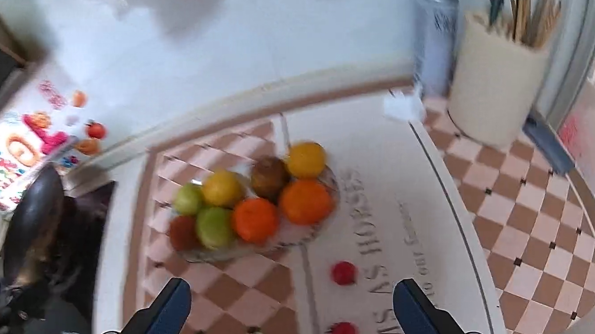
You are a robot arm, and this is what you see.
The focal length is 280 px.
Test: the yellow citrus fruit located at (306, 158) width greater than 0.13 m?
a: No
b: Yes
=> a
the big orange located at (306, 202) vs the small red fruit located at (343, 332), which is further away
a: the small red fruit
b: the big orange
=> b
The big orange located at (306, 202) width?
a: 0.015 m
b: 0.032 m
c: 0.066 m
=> c
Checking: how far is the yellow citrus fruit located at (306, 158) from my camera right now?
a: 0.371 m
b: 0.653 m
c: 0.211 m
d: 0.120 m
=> a
